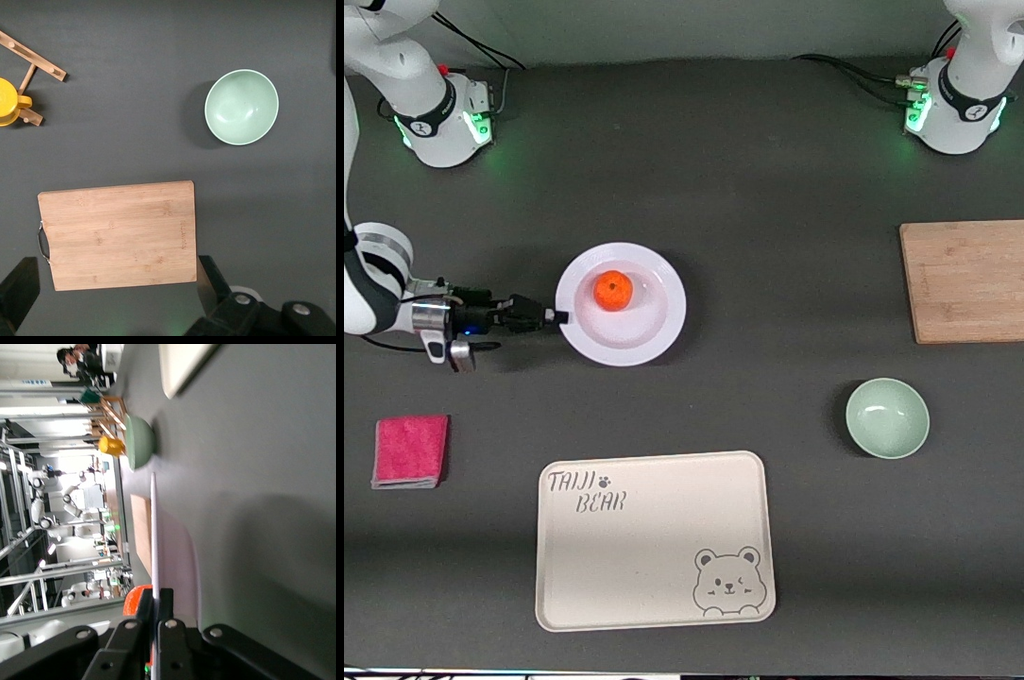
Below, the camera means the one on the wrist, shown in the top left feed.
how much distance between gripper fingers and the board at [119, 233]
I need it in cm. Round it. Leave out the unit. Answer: 44
